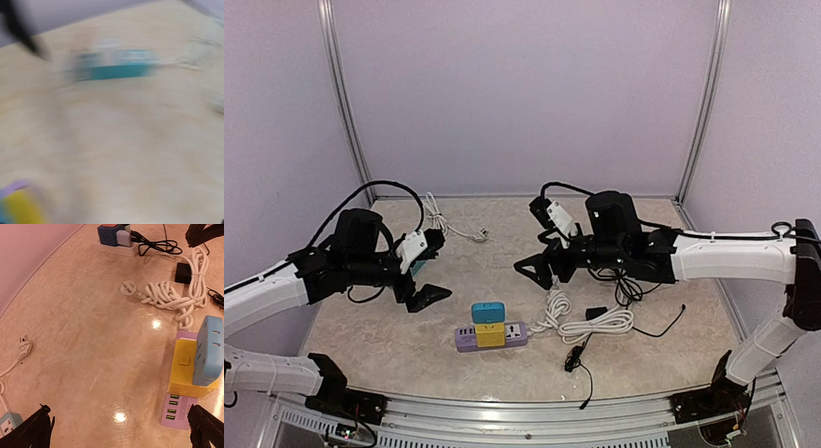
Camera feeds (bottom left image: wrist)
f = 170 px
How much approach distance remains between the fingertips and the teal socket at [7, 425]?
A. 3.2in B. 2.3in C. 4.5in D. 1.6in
A
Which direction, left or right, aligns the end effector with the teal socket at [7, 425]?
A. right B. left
B
